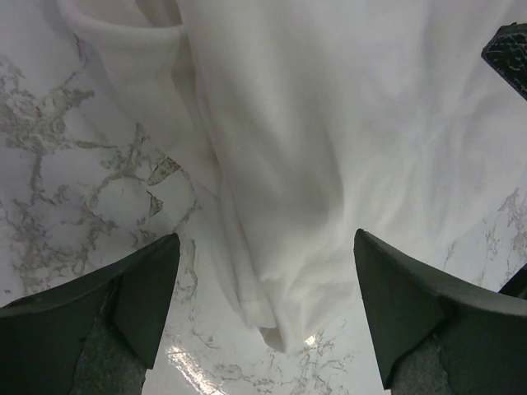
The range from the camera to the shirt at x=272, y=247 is 6.0 inches.
